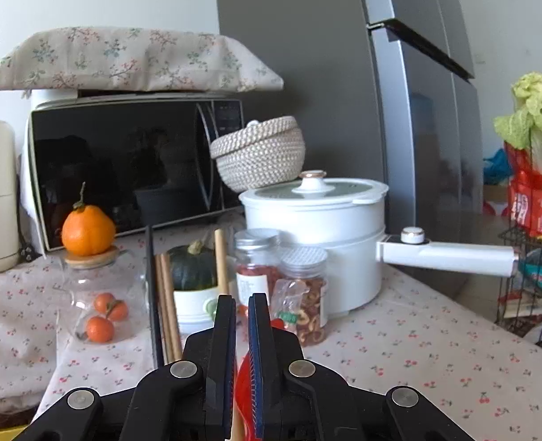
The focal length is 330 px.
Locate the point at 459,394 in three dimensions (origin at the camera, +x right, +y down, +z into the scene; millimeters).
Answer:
(202, 181, 274)

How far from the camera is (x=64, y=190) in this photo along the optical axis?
1.576 feet

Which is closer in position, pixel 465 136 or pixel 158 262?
pixel 158 262

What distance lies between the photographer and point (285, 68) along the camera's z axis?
2.696ft

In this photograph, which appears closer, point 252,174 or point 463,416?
point 463,416

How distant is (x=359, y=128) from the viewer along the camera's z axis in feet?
2.325

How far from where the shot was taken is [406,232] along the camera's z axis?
0.445m

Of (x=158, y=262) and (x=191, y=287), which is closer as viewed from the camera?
(x=158, y=262)

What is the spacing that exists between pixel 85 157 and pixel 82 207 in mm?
133

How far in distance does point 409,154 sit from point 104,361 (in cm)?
65.4

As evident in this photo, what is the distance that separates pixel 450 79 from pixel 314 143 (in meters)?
0.506

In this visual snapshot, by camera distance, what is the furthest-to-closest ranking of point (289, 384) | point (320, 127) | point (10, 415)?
point (320, 127)
point (10, 415)
point (289, 384)

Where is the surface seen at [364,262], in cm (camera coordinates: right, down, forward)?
(13.3, 5.9, 45.7)

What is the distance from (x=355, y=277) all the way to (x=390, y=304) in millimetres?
93

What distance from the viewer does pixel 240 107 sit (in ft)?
2.326

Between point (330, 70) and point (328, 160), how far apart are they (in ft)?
0.716

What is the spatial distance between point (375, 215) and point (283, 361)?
408 millimetres

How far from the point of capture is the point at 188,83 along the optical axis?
59.5 centimetres

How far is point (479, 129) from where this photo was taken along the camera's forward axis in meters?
1.151

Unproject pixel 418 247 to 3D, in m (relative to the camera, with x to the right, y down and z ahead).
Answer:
(0.206, 0.038, 0.432)

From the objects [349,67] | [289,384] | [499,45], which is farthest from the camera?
[499,45]

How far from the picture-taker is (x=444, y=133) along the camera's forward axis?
2.565 ft

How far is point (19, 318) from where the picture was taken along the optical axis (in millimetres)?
458
